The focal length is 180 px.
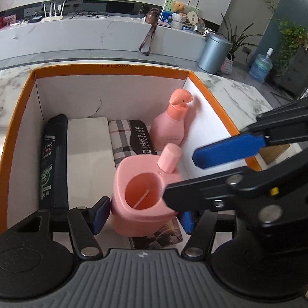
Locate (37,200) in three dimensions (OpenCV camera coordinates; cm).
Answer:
(-12.5, 5.1, 15.6)

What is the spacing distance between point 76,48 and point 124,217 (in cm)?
164.1

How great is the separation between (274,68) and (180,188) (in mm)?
3121

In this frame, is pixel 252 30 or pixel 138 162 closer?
pixel 138 162

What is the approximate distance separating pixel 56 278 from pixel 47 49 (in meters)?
1.717

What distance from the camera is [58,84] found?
0.591 feet

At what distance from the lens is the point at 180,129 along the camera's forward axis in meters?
0.247

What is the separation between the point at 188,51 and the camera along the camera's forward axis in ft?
5.234

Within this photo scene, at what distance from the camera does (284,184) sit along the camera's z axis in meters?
0.050

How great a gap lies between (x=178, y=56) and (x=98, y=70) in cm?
173.6

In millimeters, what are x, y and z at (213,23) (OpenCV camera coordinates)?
(724, -1518, 1552)

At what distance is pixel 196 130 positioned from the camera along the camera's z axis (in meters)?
0.233

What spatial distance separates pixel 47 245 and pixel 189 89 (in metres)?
0.240

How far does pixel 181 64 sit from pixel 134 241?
1706 mm

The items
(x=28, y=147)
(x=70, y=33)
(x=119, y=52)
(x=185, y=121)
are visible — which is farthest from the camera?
(x=119, y=52)

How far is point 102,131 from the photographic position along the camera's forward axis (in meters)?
0.229

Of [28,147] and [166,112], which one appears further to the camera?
[166,112]

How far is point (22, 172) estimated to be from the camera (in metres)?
0.123

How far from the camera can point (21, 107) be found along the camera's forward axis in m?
0.124

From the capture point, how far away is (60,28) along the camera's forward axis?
1.036 meters

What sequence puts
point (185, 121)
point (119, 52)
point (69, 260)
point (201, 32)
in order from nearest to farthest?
1. point (69, 260)
2. point (185, 121)
3. point (119, 52)
4. point (201, 32)

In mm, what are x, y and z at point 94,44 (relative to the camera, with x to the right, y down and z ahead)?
(-514, -978, 1284)

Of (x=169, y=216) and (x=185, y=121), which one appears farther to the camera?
(x=185, y=121)
